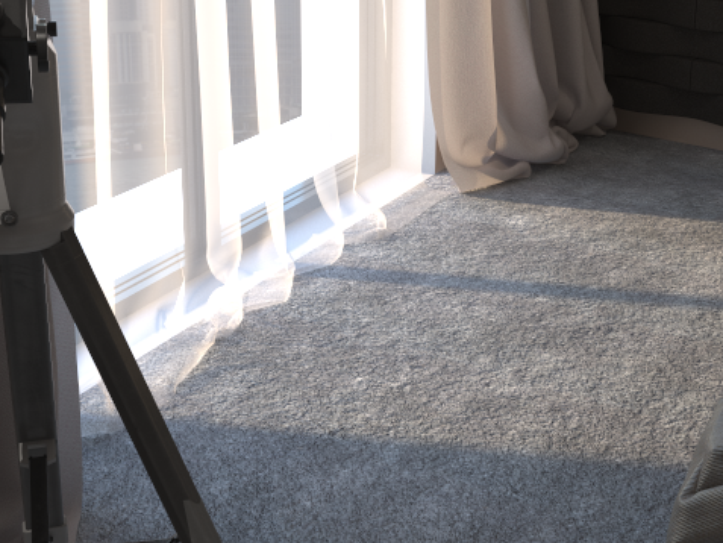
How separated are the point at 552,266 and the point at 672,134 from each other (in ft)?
4.10

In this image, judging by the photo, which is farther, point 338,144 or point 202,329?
point 338,144

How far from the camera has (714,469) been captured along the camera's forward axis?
72.7 inches

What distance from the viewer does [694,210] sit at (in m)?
3.63

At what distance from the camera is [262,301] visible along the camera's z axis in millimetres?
3045

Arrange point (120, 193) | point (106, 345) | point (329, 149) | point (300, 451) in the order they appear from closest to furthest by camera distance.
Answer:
point (106, 345), point (300, 451), point (120, 193), point (329, 149)

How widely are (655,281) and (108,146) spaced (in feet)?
4.41

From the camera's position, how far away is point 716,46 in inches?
158

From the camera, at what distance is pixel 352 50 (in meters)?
3.19

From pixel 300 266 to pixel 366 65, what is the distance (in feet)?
1.73

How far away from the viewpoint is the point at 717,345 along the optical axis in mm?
2801

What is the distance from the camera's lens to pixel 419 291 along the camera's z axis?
10.2 feet

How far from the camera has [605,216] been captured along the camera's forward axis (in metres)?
3.58

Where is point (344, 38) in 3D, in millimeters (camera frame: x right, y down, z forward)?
(-39, -544, 3160)

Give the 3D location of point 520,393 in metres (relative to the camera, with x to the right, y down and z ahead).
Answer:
(0.31, 0.24, 2.61)

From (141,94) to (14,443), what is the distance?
0.77 m

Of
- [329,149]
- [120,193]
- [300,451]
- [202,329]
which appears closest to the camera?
[300,451]

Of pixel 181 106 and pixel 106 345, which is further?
pixel 181 106

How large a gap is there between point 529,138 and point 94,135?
1.75 m

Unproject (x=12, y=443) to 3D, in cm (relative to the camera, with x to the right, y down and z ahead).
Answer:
(-47, 24, 202)

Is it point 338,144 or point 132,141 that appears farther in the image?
point 338,144

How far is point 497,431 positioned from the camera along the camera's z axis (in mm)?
2474

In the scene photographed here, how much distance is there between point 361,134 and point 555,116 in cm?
93
